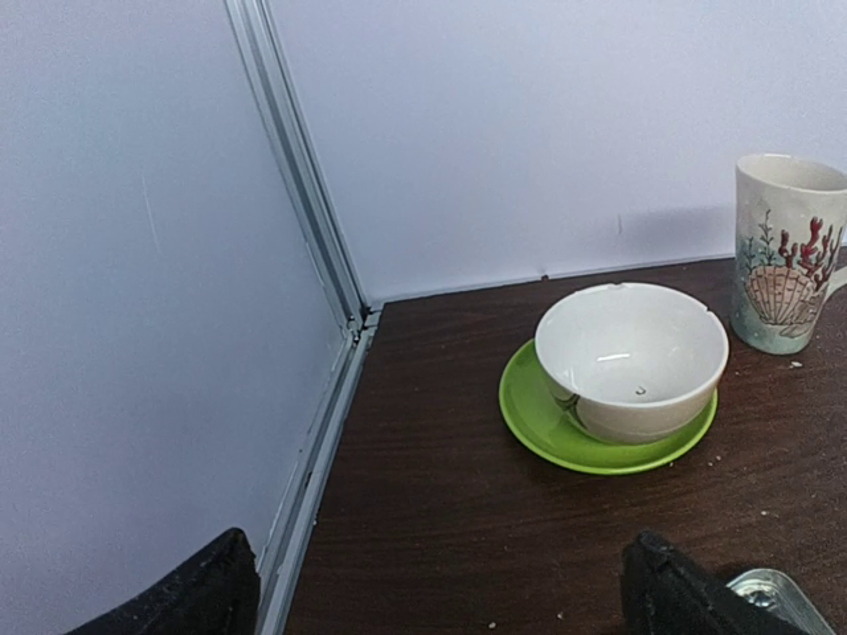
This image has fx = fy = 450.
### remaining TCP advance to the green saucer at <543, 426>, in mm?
167 mm

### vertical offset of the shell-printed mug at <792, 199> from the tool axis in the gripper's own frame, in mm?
up: 76 mm

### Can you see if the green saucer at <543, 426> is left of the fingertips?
no

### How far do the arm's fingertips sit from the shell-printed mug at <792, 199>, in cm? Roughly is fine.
29 cm

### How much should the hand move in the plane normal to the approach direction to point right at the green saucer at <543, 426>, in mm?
right: 68 mm, down: 86 mm

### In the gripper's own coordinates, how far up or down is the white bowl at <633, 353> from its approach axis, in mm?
down: 47 mm

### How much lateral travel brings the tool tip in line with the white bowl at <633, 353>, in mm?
right: 135 mm

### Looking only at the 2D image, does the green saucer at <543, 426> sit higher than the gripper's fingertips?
yes

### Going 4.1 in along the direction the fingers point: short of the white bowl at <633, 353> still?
yes

